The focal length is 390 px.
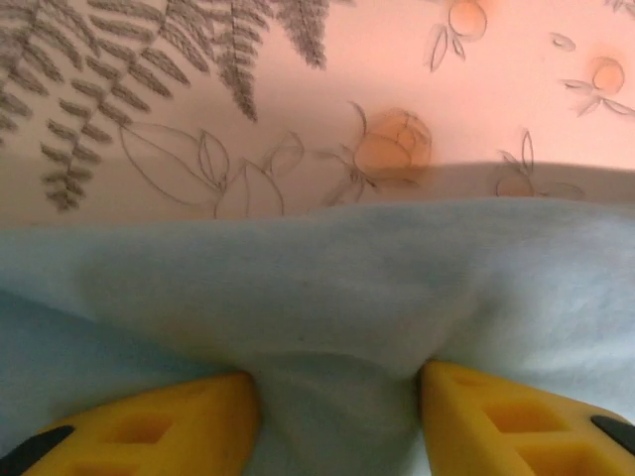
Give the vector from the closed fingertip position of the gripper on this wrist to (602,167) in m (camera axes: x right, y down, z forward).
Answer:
(0.070, -0.053, 0.003)

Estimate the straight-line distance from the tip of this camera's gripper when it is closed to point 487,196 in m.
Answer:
0.059

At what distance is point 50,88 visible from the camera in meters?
0.081

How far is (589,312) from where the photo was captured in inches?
3.31

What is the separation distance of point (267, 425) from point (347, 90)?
0.077 meters

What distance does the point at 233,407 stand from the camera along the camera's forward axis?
0.264 feet

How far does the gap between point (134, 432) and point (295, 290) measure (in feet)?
0.127

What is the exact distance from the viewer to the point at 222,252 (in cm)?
7.7

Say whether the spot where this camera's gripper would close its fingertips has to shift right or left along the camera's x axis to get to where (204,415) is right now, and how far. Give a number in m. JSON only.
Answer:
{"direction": "left", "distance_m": 0.023}

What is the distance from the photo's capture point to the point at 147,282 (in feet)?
0.246

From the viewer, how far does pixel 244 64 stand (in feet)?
0.279

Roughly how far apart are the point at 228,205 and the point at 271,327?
0.096 ft

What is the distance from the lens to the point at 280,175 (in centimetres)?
8.8

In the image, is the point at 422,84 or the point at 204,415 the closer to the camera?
the point at 204,415

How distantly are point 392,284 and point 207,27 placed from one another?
6.8 cm

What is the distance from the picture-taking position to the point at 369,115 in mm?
89

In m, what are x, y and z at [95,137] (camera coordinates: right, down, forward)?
(-0.049, -0.022, 0.083)

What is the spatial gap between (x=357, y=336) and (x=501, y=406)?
2.9 cm

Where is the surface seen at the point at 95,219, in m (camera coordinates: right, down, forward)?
(-0.049, -0.004, 0.084)

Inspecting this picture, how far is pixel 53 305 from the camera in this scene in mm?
76

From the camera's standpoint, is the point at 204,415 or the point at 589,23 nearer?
the point at 204,415

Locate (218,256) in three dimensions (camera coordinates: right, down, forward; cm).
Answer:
(-2.0, 0.4, 7.7)

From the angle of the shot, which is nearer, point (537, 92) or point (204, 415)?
point (204, 415)

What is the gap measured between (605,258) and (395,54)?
0.216ft
